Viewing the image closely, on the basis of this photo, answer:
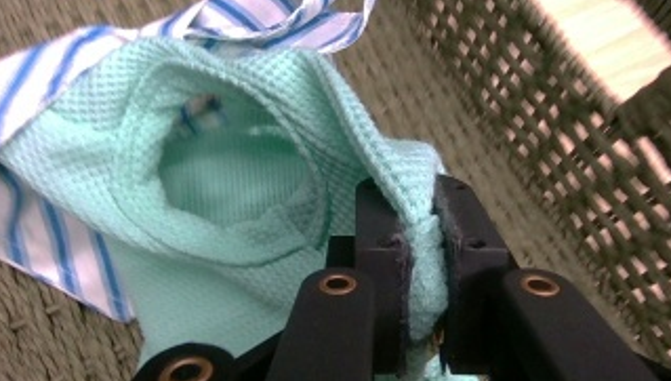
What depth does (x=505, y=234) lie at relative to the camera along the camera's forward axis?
20.3cm

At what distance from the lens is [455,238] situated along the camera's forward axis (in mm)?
82

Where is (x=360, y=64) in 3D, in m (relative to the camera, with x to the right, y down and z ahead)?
(0.013, -0.063, 0.228)

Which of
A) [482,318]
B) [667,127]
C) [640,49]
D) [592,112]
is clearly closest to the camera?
[482,318]

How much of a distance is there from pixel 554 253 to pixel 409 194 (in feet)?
0.47

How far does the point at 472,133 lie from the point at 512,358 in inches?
6.59

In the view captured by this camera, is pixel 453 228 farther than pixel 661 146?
No

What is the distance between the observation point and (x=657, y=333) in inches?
7.19

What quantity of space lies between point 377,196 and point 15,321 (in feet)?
0.49

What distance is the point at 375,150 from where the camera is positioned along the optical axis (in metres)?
0.09

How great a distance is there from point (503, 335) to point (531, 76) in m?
0.14

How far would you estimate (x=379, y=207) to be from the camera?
94 mm

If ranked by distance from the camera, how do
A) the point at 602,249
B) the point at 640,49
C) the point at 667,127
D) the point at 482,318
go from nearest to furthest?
the point at 482,318
the point at 667,127
the point at 602,249
the point at 640,49

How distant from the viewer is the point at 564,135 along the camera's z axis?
18.3cm

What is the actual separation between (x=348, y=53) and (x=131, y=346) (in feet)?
0.52

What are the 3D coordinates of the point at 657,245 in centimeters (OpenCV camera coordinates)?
(12.2, 2.1, 16.3)

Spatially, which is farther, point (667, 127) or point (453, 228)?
point (667, 127)

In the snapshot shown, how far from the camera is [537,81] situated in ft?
0.59

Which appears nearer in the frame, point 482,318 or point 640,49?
point 482,318

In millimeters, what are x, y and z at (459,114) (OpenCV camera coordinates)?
(62, -38, 224)

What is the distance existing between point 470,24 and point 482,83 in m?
0.03

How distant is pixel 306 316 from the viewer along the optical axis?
6.4cm

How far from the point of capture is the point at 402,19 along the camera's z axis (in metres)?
0.24
